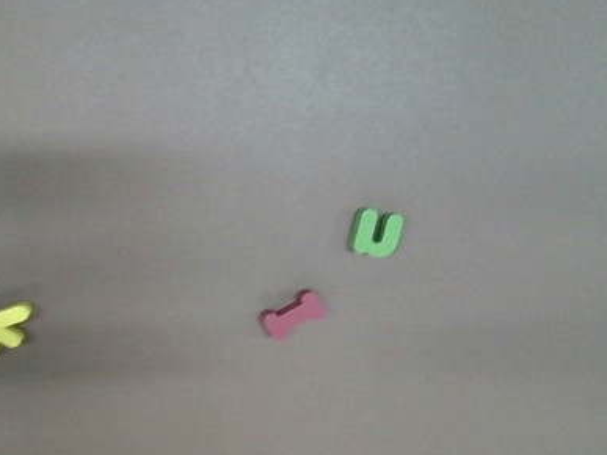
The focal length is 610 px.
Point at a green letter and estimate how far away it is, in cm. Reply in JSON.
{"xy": [377, 232], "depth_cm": 32.6}
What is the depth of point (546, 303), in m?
0.348
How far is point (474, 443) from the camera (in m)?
0.370
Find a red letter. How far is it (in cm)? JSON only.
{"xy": [292, 314], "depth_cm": 32.8}
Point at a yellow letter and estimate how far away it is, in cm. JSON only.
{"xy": [0, 327], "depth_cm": 31.5}
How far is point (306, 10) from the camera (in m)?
0.294
